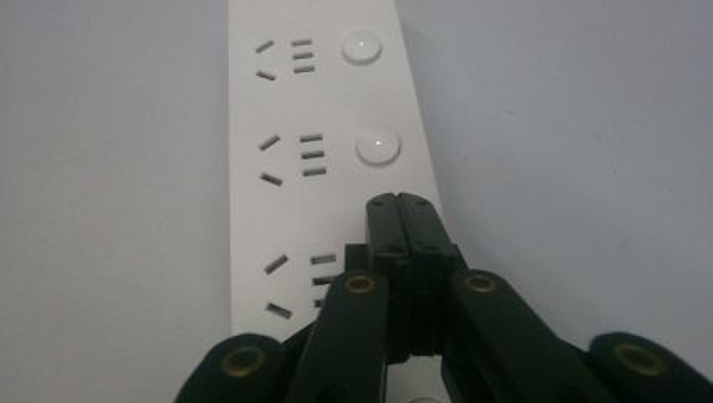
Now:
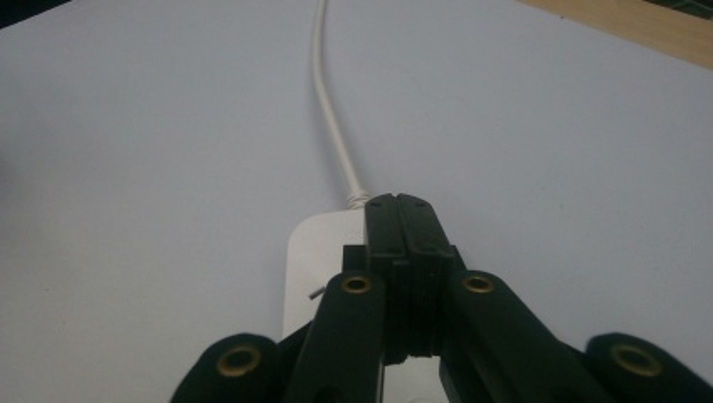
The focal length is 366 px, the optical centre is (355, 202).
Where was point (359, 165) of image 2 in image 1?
out of view
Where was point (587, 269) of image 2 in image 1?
[547, 43]
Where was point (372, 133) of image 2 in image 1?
out of view
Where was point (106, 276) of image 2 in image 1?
[27, 76]
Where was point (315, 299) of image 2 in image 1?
[262, 51]
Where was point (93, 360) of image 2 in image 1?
[27, 153]
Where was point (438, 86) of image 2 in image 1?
out of view
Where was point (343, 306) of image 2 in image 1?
on the gripper
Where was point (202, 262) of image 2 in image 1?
[139, 57]
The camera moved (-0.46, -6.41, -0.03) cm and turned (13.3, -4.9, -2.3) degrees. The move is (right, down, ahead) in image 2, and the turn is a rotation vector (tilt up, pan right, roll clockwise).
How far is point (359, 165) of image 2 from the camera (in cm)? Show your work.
Same point in image 1: out of view, so can't triangulate
Estimated depth ≈ 22.4 cm
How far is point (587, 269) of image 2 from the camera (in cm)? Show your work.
Same point in image 1: (547, 43)
Lens distortion: small
Without the rotation = (547, 43) rotated by (-13.3, 4.9, 2.3) degrees = (578, 139)
Disparity in y = 139 − 269 = -130 px
Pixels from centre = 139 − 202 = -63 px
Depth = (focal length × move down − pixels from centre × move ahead) / disparity = (366 × (-6.41) − (-63) × (-0.03)) / (-130) = (-2346.06 − 1.89) / (-130) = -2347.95 / (-130) = 18.1 cm
